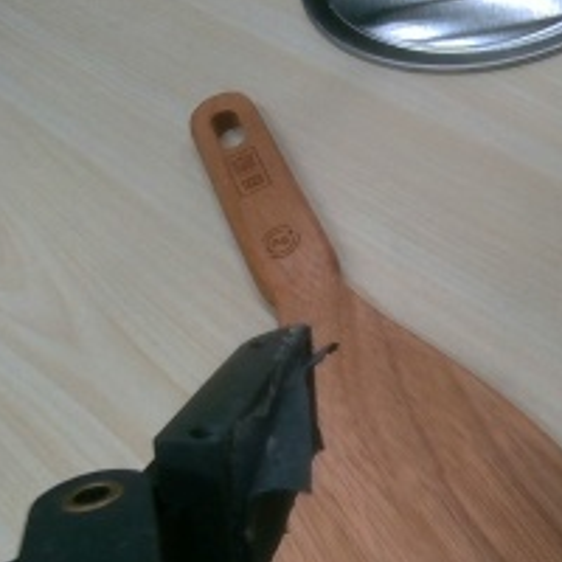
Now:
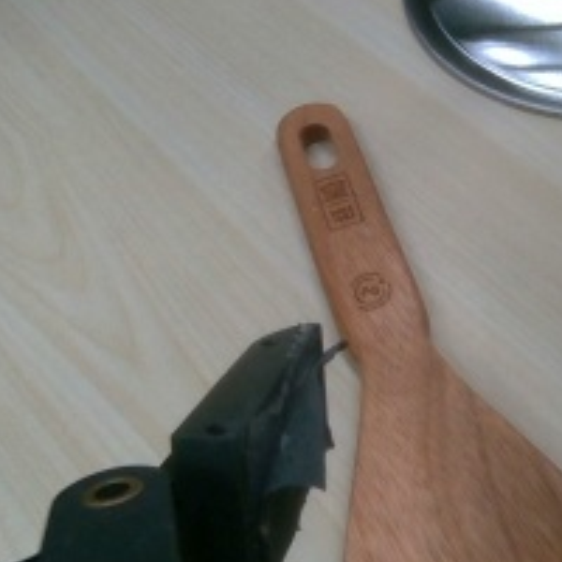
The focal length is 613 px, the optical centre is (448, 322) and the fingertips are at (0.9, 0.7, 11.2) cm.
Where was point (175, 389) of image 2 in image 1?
[109, 357]
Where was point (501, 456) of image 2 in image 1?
[411, 365]
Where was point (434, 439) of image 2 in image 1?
[347, 359]
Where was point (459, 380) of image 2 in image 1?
[367, 306]
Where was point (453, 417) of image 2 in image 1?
[364, 338]
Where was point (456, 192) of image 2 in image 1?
[359, 151]
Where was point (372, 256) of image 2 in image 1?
[280, 212]
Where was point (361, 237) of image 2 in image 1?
[269, 198]
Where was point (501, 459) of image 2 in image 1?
[411, 368]
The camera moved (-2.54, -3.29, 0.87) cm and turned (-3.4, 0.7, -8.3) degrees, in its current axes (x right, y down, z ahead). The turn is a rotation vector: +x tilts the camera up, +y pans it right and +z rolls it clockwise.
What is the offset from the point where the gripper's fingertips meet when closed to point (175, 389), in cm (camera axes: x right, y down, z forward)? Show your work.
Match in image 1: (109, 357)
Lens distortion: small
Without the rotation = (109, 357) rotated by (3.4, -0.7, 8.3) degrees = (100, 271)
Shift in y = 271 − 389 = -118 px
Pixels from centre = 271 − 322 = -51 px
Depth = (focal length × move down − pixels from centre × move ahead) / shift = (613 × (-3.29) − (-51) × 0.87) / (-118) = (-2016.77 − (-44.37)) / (-118) = -1972.4 / (-118) = 16.7 cm
Right of the camera = (x − centre x) × depth / focal length = (175 − 448) × 16.7 / 613 = -7.4 cm
Down from the camera = (y − centre y) × depth / focal length = (389 − 322) × 16.7 / 613 = 1.8 cm
From the fingertips = (right, down, depth) − fingertips = (-7.4, 1.8, 16.7) − (0.9, 0.7, 11.2) = (-8.3, 1.1, 5.5) cm
If I closed now, would that point be between the fingertips? no
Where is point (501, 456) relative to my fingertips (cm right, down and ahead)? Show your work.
Match in image 1: (411, 365)
Lens distortion: small
Without the rotation = (411, 365) rotated by (3.4, -0.7, 8.3) degrees = (400, 322)
Shift in y = 322 − 456 = -134 px
Pixels from centre = 322 − 322 = 0 px
Depth = (focal length × move down − pixels from centre × move ahead) / shift = (613 × (-3.29) − 0 × 0.87) / (-134) = (-2016.77 − 0) / (-134) = -2016.77 / (-134) = 15.1 cm
Right of the camera = (x − centre x) × depth / focal length = (501 − 448) × 15.1 / 613 = 1.3 cm
Down from the camera = (y − centre y) × depth / focal length = (456 − 322) × 15.1 / 613 = 3.3 cm
From the fingertips = (right, down, depth) − fingertips = (1.3, 3.3, 15.1) − (0.9, 0.7, 11.2) = (0.4, 2.6, 3.9) cm
If I closed now, would that point be between the fingertips? no
